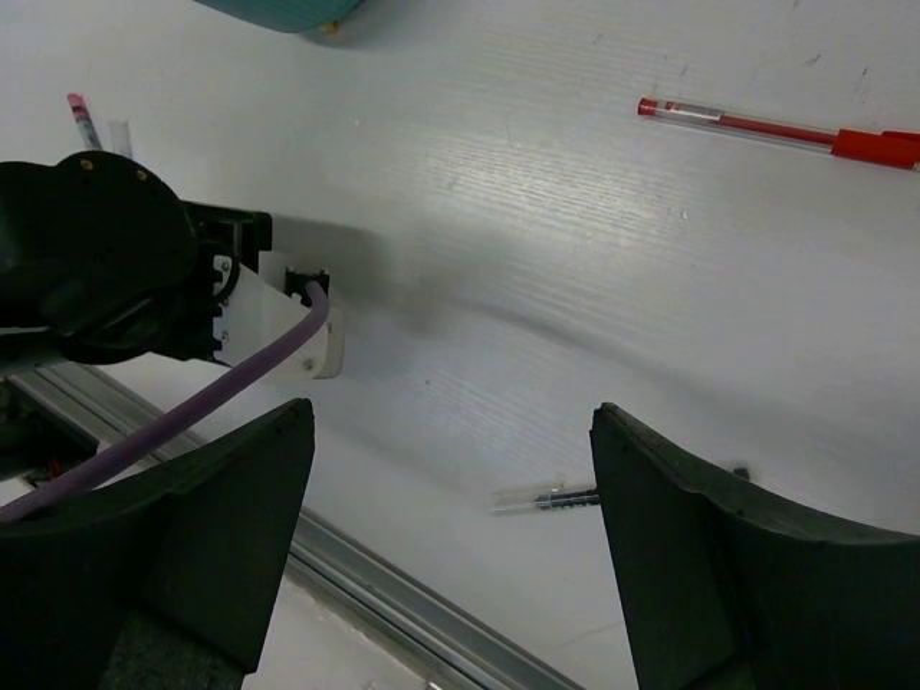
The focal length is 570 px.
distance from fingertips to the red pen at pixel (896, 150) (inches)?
Distance is 8 inches.
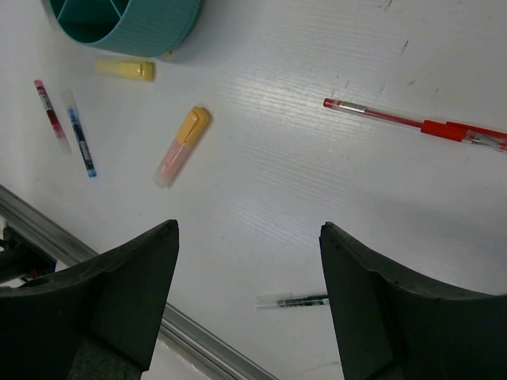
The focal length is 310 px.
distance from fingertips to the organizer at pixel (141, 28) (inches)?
Distance is 9 inches.
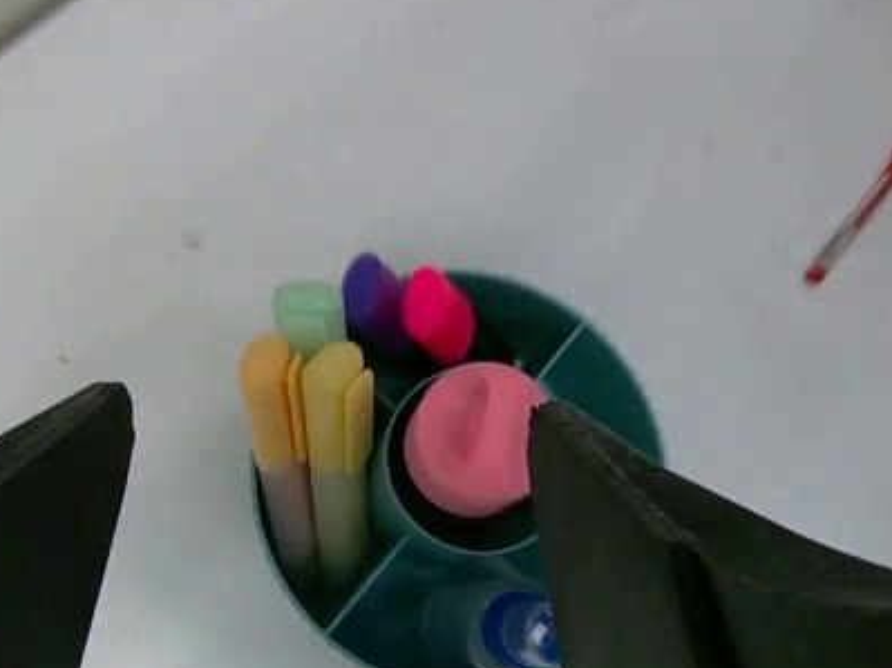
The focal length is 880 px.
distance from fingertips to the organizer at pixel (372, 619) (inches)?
Distance is 7 inches.
